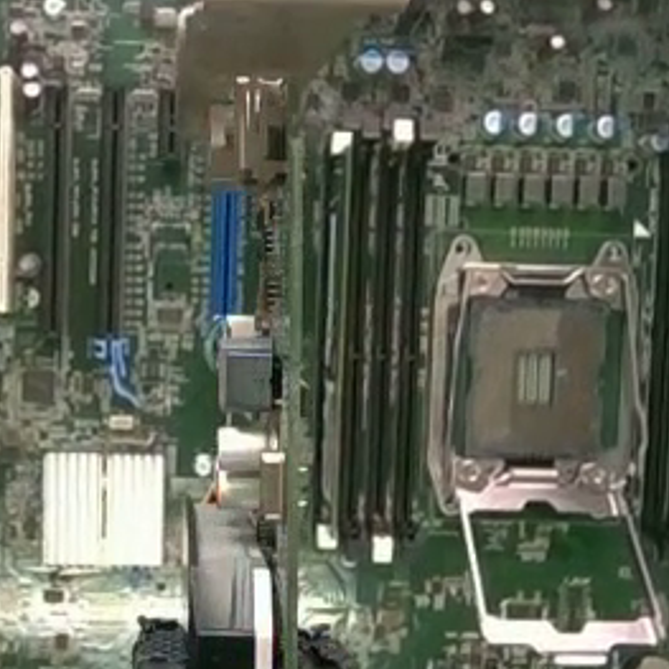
### Does the CPU socket surpass 1 inch in width?
Yes.

### What depth does the camera see the motherboard located at 504,268 at? I need it in inches.
Around 14.4 inches.

### The CPU socket — depth? I need it in inches.
The CPU socket sits about 14.5 inches away.

### Okay, and how long is the CPU socket? I need it in inches.
5.4 inches.

